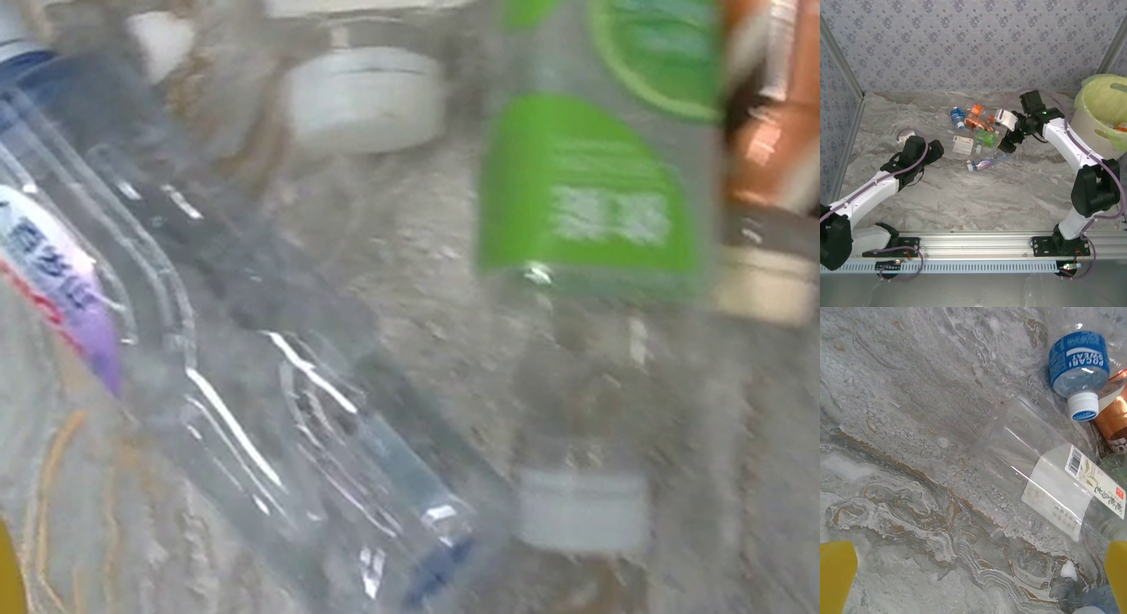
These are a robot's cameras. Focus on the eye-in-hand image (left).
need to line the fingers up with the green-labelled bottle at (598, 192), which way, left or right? right
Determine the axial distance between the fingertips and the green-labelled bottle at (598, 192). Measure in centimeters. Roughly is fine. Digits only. 12
